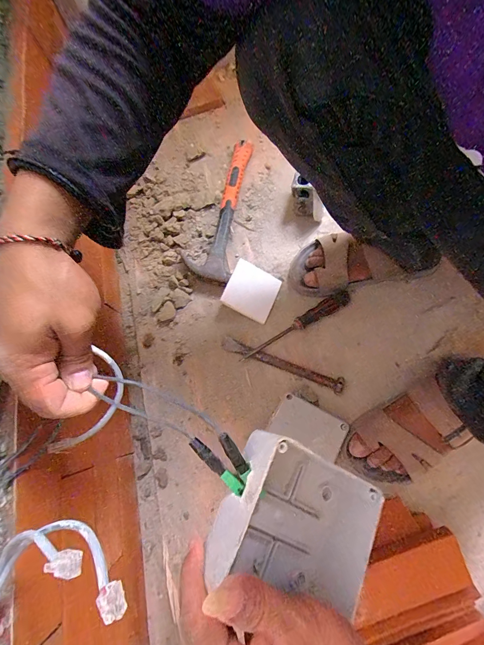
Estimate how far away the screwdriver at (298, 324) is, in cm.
50.1
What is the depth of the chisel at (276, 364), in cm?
48.8
